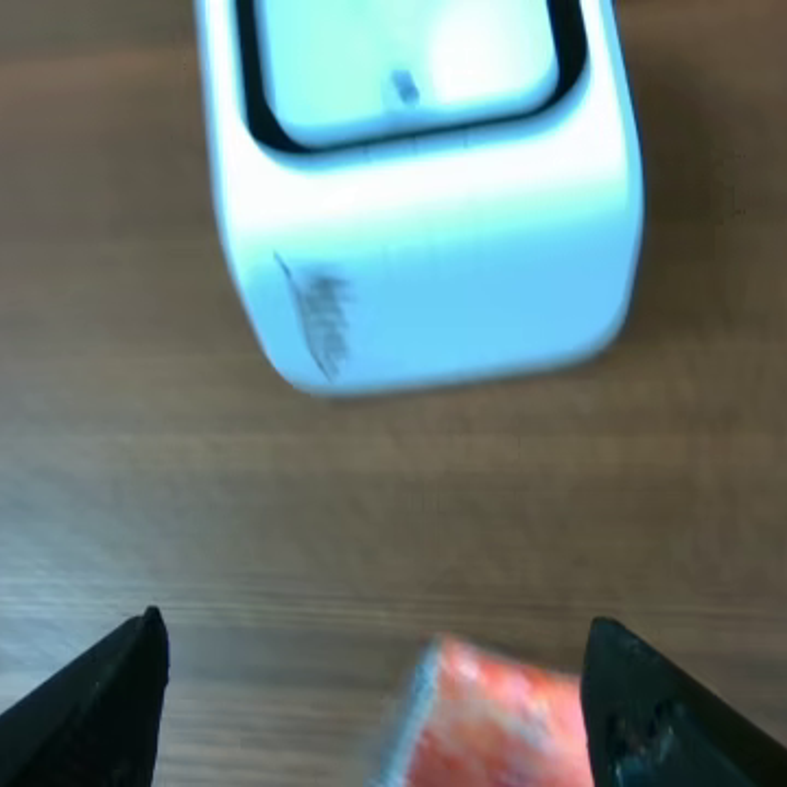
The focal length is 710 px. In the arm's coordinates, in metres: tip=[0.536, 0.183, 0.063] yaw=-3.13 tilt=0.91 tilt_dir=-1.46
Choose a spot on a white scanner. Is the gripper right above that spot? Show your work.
White scanner: pixel (427, 165)
Going straight down, the gripper lands at: (413, 695)
Error right in the picture ≈ 0.009 m
Error up in the picture ≈ 0.099 m
Picture right, in the arm's axes = (cos(yaw), sin(yaw)) = (cos(-3.13), sin(-3.13)) = (-1.000, -0.012)
Picture up, in the arm's axes = (-sin(yaw), cos(yaw)) = (0.012, -1.000)
Move = error right × picture right + error up × picture up = 0.009 × (-1.000, -0.012) + 0.099 × (0.012, -1.000) = (-0.008, -0.099) m
Target = tip + move = (0.536, 0.183) + (-0.008, -0.099) = (0.528, 0.084) m
Distance to move = √((-0.008)² + (-0.099)²) = 0.099 m
Lined up (within 0.02 m)? 0.099 ≥ 0.02, so no
